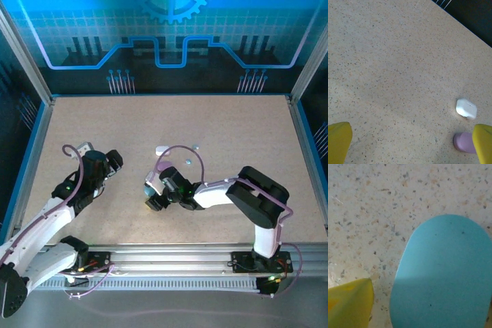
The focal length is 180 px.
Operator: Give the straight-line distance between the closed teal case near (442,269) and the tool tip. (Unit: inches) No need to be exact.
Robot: Around 1 in
